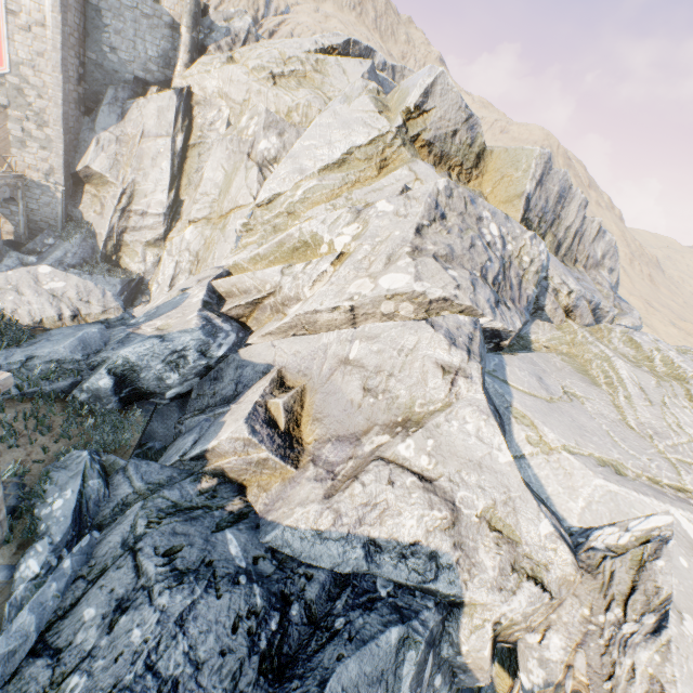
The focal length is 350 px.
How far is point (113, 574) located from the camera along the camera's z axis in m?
4.71

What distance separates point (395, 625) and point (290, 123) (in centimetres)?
2488

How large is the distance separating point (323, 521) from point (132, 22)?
1327 inches

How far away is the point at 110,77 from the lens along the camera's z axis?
24547mm

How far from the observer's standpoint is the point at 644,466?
7117 millimetres

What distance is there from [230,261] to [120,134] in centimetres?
1667

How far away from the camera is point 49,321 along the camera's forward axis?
10.6 metres

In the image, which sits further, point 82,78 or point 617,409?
point 82,78

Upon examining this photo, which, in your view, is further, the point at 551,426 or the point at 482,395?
the point at 551,426

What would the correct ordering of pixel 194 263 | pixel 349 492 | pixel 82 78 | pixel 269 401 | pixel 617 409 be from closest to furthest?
pixel 349 492 → pixel 269 401 → pixel 617 409 → pixel 194 263 → pixel 82 78

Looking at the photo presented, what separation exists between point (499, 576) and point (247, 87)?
91.9ft

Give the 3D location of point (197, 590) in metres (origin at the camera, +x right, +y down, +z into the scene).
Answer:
(-1.78, 2.93, 4.15)

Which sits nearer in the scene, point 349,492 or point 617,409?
point 349,492

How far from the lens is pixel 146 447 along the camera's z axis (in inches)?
316

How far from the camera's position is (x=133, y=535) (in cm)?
517

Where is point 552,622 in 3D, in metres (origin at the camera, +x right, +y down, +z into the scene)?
(2.54, 3.40, 4.27)

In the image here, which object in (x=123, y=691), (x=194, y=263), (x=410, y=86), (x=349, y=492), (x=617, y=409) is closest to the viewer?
(x=123, y=691)

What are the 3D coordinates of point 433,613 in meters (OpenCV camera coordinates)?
(1.06, 3.23, 4.20)

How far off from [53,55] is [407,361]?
3021 cm

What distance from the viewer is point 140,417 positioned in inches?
339

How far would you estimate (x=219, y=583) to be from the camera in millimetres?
4297

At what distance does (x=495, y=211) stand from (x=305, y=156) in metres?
9.83

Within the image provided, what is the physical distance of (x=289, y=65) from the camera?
23.1 meters
